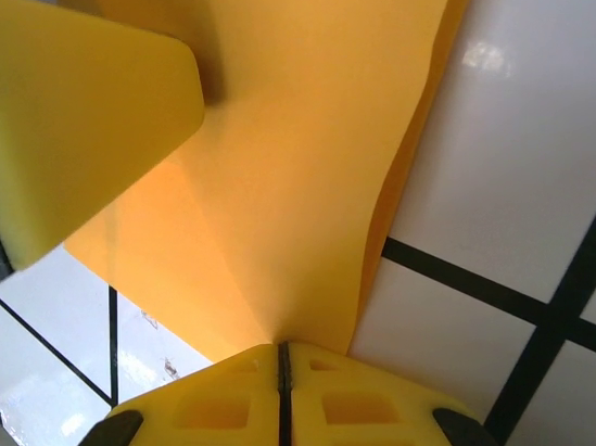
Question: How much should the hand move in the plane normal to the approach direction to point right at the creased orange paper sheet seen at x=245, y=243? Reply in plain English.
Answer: To center the creased orange paper sheet seen at x=245, y=243 on the tool axis, the gripper moves 0.3 inches left and 1.0 inches up.

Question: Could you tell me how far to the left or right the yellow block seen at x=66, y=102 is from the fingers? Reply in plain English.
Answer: The left/right displacement of the yellow block seen at x=66, y=102 relative to the tool tip is 1.2 inches left.

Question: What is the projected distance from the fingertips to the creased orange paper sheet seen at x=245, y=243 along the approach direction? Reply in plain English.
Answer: Measured along the approach axis, the fingertips are short of the creased orange paper sheet seen at x=245, y=243 by 0.4 inches.

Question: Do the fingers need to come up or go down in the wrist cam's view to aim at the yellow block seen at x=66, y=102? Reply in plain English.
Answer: In the wrist camera image, pointing straight at the yellow block seen at x=66, y=102 requires the gripper to move up.

